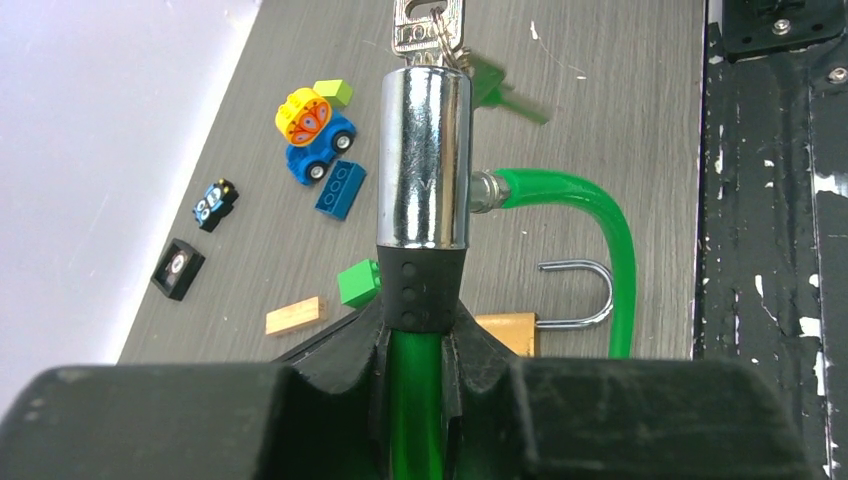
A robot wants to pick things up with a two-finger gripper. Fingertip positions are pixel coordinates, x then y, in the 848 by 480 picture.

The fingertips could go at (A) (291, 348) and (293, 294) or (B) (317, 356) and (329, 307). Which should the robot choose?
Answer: A

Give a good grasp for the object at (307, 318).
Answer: [[298, 339], [299, 297]]

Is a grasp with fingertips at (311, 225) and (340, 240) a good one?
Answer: No

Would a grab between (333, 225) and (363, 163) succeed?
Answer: Yes

